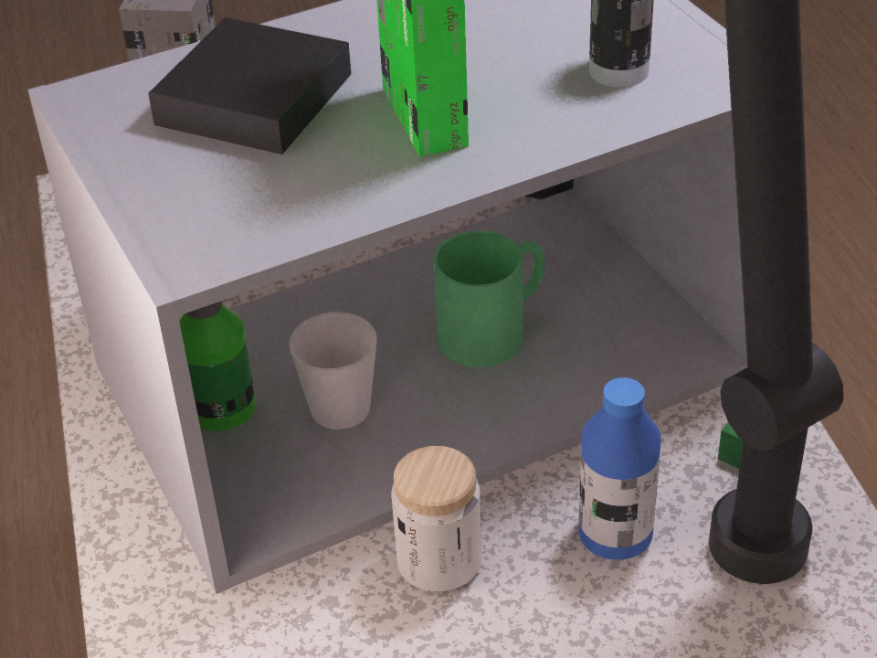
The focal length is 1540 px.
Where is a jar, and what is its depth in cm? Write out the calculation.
Location: (437, 518)
Edge pixels: (432, 446), (442, 591)
Apparent size = sqrt((442 - 432)^2 + (591 - 446)^2) = 145 px
True size: about 11.4 cm
Depth = focal length * true size / apparent size = 1540 * 11.4 / 145 = 121.1 cm
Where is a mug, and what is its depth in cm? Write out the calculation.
Location: (482, 310)
Edge pixels: (463, 365), (496, 233)
Apparent size = sqrt((496 - 463)^2 + (365 - 233)^2) = 136 px
True size: about 12.0 cm
Depth = focal length * true size / apparent size = 1540 * 12.0 / 136 = 135.9 cm
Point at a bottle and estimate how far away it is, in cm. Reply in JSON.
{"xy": [218, 366], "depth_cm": 126.6}
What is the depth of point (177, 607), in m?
1.19
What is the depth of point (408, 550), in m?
1.17
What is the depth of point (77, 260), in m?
1.28
